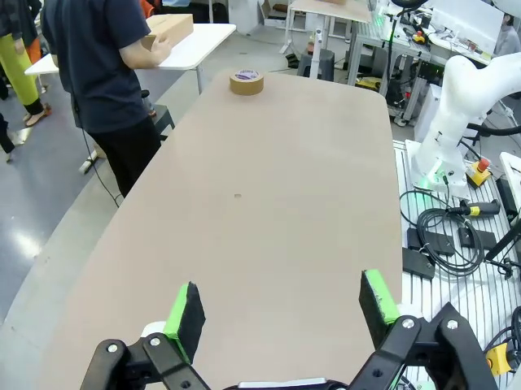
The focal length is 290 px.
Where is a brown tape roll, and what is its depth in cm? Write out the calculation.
Location: (245, 82)
Edge pixels: (229, 82), (263, 82)
Size in pixels = 263 - 229 = 34 px
Real size ≈ 10.5 cm
Depth = focal length · real size / size in pixels = 290 · 10.5 / 34 = 89.6 cm
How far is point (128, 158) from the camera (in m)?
1.107
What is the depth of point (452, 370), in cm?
7.3
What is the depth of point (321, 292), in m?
0.487
